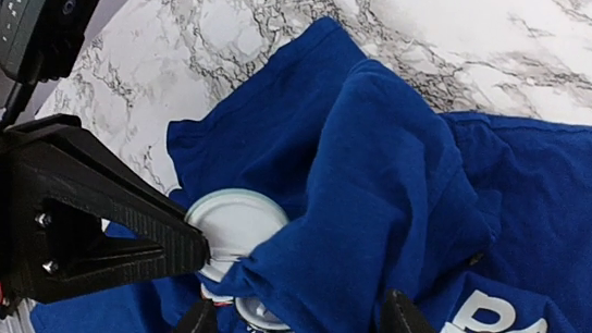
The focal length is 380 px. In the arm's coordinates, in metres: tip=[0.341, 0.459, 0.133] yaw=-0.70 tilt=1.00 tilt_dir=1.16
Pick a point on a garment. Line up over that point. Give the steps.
Garment: pixel (394, 190)
Spot straight below the gripper: (328, 313)
Gap right in the picture: about 0.024 m
Gap up in the picture: about 0.045 m
Picture right, in the arm's axes = (cos(yaw), sin(yaw)) = (cos(-0.70), sin(-0.70)) = (0.765, -0.644)
Picture up, in the arm's axes = (-sin(yaw), cos(yaw)) = (0.644, 0.765)
Move = gap right * picture right + gap up * picture up = 0.024 * (0.765, -0.644) + 0.045 * (0.644, 0.765) = (0.047, 0.019) m
Goal = tip + move = (0.341, 0.459) + (0.047, 0.019) = (0.388, 0.478) m
Distance to move = sqrt(0.047^2 + 0.019^2) = 0.051 m
Lined up before the move (within 0.02 m)? 0.051 >= 0.02, so no
